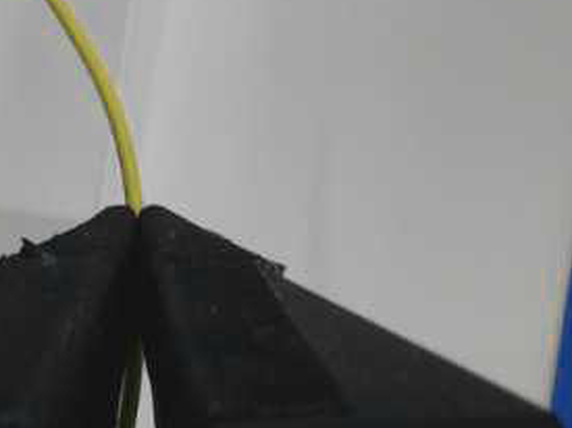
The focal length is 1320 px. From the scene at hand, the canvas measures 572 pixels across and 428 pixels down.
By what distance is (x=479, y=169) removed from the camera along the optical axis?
0.26 meters

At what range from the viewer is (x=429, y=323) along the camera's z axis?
0.859 ft

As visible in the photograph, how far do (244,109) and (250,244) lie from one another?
0.03 metres

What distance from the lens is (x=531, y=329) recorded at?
265mm

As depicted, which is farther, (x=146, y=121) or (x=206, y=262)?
(x=146, y=121)

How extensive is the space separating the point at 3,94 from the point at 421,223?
84 millimetres

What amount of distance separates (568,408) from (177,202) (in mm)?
87

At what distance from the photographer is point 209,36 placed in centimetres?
25.0

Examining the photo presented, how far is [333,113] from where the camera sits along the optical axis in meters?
0.26

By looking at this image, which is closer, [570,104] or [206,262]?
[206,262]

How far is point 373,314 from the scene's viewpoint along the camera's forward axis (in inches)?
10.24

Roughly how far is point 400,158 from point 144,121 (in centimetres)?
4.9

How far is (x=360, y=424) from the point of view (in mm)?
77

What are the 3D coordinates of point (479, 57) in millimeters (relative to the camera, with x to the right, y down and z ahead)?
(36, -30, 257)

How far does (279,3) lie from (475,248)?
6.0 centimetres

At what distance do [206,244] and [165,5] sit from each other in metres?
0.12

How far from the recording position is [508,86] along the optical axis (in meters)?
0.26

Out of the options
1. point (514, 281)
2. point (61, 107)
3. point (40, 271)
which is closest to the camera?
point (40, 271)

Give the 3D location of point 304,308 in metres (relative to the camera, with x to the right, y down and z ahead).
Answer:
(0.001, 0.008, 0.109)

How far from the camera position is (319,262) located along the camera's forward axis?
10.13 inches

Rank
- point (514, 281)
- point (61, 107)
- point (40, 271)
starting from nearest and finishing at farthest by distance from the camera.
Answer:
point (40, 271) → point (61, 107) → point (514, 281)

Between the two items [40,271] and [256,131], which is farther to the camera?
[256,131]

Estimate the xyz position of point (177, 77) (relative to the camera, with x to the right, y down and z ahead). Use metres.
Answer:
(-0.020, -0.026, 0.250)
